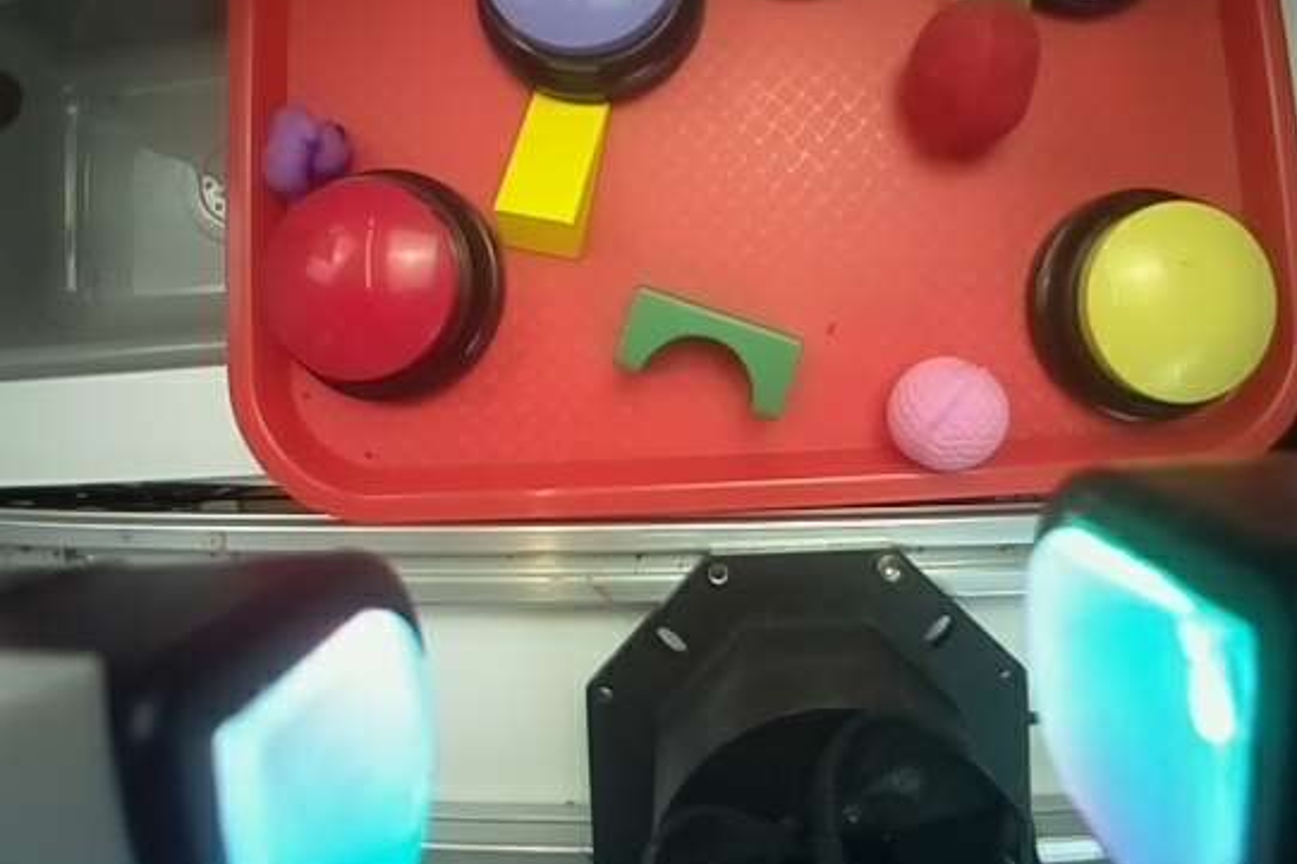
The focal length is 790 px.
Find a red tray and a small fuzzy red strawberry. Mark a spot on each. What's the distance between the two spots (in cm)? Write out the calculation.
Red tray: at (790, 187), depth ≈ 30.6 cm
Small fuzzy red strawberry: at (970, 77), depth ≈ 26.8 cm
Gap across the image ≈ 6.7 cm
Depth gap = 30.6 - 26.8 = 3.8 cm
Distance = √(gap across the image² + depth gap²) = √(6.7² + 3.8²) = 7.7 cm
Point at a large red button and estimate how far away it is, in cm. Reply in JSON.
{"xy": [369, 281], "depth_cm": 26.9}
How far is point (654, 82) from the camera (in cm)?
30.3
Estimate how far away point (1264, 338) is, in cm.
26.8
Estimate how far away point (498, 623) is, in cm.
29.6
